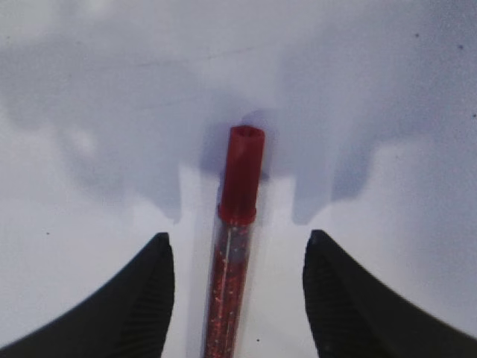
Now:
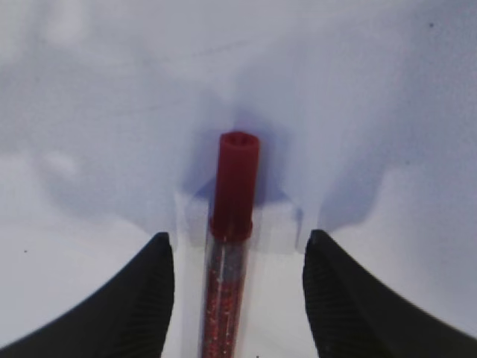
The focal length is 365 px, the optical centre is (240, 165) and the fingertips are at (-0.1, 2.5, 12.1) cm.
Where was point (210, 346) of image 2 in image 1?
[215, 324]
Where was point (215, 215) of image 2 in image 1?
[222, 200]
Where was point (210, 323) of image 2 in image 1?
[215, 302]
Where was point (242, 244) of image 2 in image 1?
[247, 227]
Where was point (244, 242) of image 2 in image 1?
[249, 226]
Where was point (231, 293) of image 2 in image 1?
[235, 273]
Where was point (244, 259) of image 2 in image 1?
[249, 240]
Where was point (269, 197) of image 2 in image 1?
[273, 174]
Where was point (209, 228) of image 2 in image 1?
[217, 212]
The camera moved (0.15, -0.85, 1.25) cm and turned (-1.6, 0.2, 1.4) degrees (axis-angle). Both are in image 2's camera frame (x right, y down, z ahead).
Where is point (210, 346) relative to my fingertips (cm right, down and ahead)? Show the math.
Match in image 1: (215, 324)
Lens distortion: small
With the camera's turn undone = (215, 324) rotated by (1.6, -0.2, -1.4) degrees = (218, 313)
Shift in y = 313 - 346 = -33 px
Pixels from centre = 313 - 165 = 148 px
Depth = (focal length * move down - pixels from centre * move ahead) / shift = (365 * (-0.85) - 148 * 1.25) / (-33) = (-310.25 - 185) / (-33) = -495.25 / (-33) = 15.0 cm
Right of the camera = (x - centre x) * depth / focal length = (210 - 240) * 15.0 / 365 = -1.2 cm
Down from the camera = (y - centre y) * depth / focal length = (346 - 165) * 15.0 / 365 = 7.4 cm
Offset = (right, down, depth) - fingertips = (-1.2, 7.4, 15.0) - (-0.1, 2.5, 12.1) = (-1.1, 4.9, 2.9) cm
Between the fingers? no
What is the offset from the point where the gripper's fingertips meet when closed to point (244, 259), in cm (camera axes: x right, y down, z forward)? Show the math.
Match in image 1: (249, 240)
Lens distortion: small
With the camera's turn undone = (249, 240) rotated by (1.6, -0.2, -1.4) degrees = (249, 229)
Shift in y = 229 - 259 = -30 px
Pixels from centre = 229 - 165 = 64 px
Depth = (focal length * move down - pixels from centre * move ahead) / shift = (365 * (-0.85) - 64 * 1.25) / (-30) = (-310.25 - 80) / (-30) = -390.25 / (-30) = 13.0 cm
Right of the camera = (x - centre x) * depth / focal length = (244 - 240) * 13.0 / 365 = 0.1 cm
Down from the camera = (y - centre y) * depth / focal length = (259 - 165) * 13.0 / 365 = 3.3 cm
Offset = (right, down, depth) - fingertips = (0.1, 3.3, 13.0) - (-0.1, 2.5, 12.1) = (0.2, 0.8, 0.9) cm
Between the fingers? maybe
